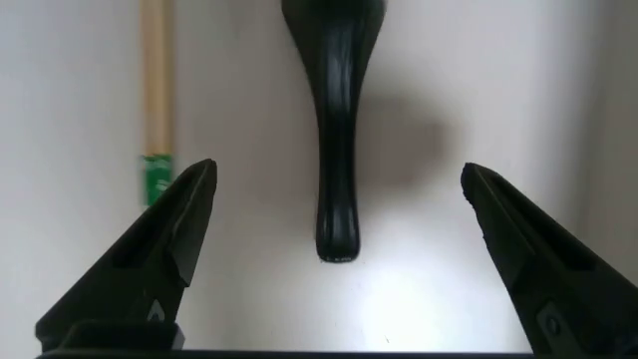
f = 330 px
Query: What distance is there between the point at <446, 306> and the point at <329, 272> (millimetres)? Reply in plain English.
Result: The 3D distance between the point at <446, 306> and the point at <329, 272> comes to 72 mm.
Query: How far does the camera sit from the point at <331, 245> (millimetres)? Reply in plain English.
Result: The distance from the camera to the point at <331, 245> is 176 mm.
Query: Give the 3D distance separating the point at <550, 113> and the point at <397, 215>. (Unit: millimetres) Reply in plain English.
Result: In the real scene, the point at <550, 113> and the point at <397, 215> are separated by 100 mm, point to point.
